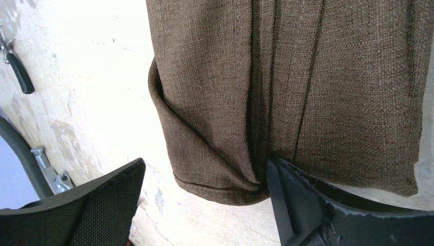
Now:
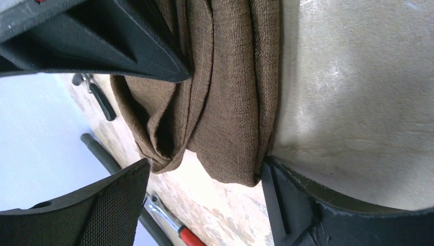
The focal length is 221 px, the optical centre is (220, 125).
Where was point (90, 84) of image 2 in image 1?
[8, 54]
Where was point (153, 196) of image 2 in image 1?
[64, 175]
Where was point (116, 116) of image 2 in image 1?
[34, 90]
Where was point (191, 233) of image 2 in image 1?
hidden
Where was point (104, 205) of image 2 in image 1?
on the gripper
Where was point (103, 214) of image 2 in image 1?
on the gripper
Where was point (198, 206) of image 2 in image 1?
hidden
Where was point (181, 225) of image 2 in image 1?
hidden
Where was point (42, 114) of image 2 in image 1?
out of view
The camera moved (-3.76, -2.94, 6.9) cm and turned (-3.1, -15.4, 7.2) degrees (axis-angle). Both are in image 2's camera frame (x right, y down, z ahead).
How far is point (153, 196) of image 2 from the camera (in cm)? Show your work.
Match in image 1: (64, 175)
Lens distortion: small
Without the rotation = (64, 175) rotated by (3.1, 15.4, -7.2) degrees = (147, 170)
Parallax in y = 170 - 196 = -26 px
Pixels from centre = 170 - 125 = 45 px
Depth = (focal length · move down - pixels from centre · move ahead) / parallax = (221 · (-2.94) - 45 · 6.9) / (-26) = (-649.74 - 310.5) / (-26) = -960.24 / (-26) = 36.9 cm
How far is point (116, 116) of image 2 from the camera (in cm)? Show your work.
Match in image 1: (34, 90)
Lens distortion: small
Without the rotation = (34, 90) rotated by (3.1, 15.4, -7.2) degrees = (115, 101)
Parallax in y = 101 - 116 = -15 px
Pixels from centre = 101 - 125 = -24 px
Depth = (focal length · move down - pixels from centre · move ahead) / parallax = (221 · (-2.94) - (-24) · 6.9) / (-15) = (-649.74 - (-165.6)) / (-15) = -484.14 / (-15) = 32.3 cm
